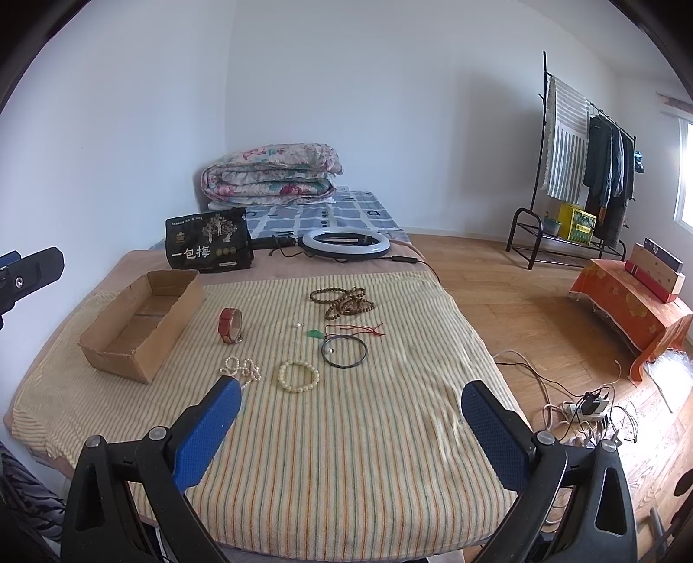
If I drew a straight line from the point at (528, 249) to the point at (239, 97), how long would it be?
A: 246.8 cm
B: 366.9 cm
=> A
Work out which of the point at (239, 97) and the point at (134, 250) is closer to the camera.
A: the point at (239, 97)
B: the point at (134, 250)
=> B
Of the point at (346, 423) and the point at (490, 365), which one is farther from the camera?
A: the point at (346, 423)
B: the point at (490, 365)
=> B
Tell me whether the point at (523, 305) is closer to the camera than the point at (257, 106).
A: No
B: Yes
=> B
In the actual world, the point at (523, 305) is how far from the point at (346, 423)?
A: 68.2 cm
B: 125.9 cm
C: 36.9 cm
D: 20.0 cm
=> B
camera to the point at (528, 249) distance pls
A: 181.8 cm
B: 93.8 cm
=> A
